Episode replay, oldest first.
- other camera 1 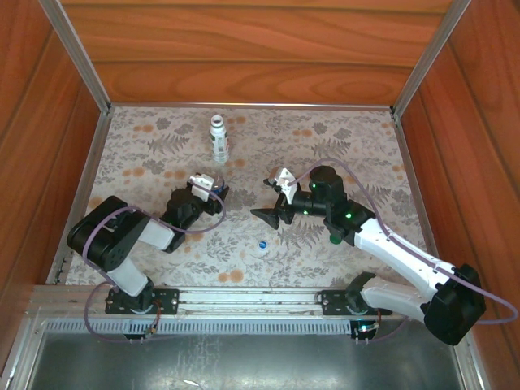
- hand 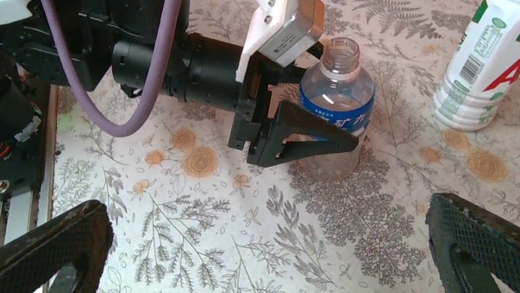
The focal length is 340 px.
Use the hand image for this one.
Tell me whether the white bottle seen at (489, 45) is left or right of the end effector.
right
